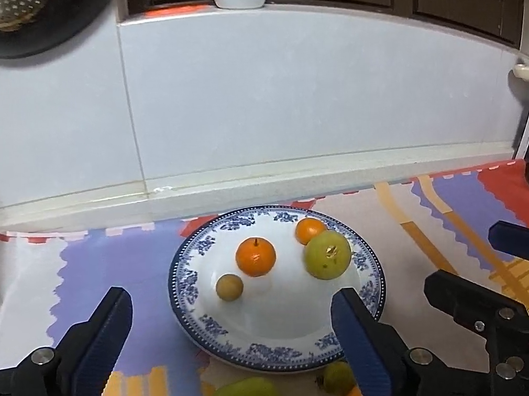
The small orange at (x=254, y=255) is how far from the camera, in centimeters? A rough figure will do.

32 cm

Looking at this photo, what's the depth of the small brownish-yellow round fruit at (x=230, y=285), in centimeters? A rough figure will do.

30 cm

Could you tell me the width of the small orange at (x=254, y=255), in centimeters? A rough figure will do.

4 cm

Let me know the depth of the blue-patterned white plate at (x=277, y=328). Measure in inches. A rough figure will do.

11 in

